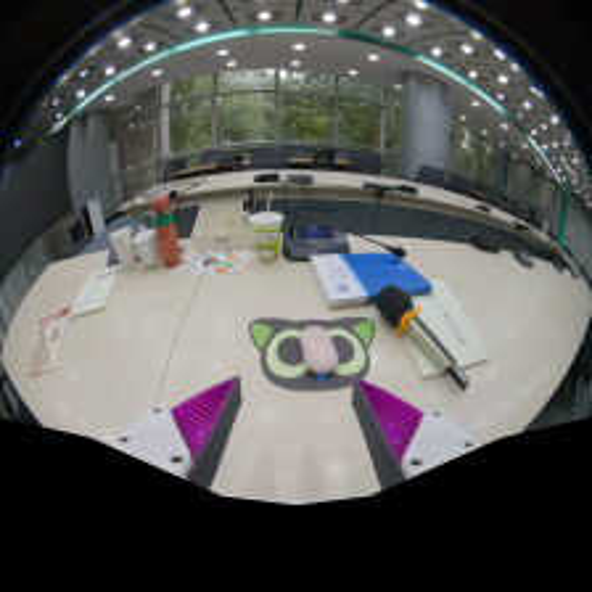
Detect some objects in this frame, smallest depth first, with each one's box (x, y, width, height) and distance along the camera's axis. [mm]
- pink computer mouse: [301, 325, 37, 50]; 368 mm
- black conference microphone: [375, 285, 93, 103]; 429 mm
- cat-shaped mouse pad: [248, 317, 127, 74]; 440 mm
- light green notebook: [404, 280, 85, 98]; 474 mm
- blue and white book: [309, 254, 122, 53]; 560 mm
- white cup: [111, 227, 24, 43]; 568 mm
- red bottle: [151, 196, 31, 71]; 571 mm
- white cup: [132, 227, 27, 43]; 572 mm
- green and white cup: [248, 211, 35, 51]; 572 mm
- sticker sheet: [174, 248, 74, 27]; 674 mm
- beige box: [193, 201, 61, 50]; 729 mm
- black microphone: [362, 182, 56, 14]; 1631 mm

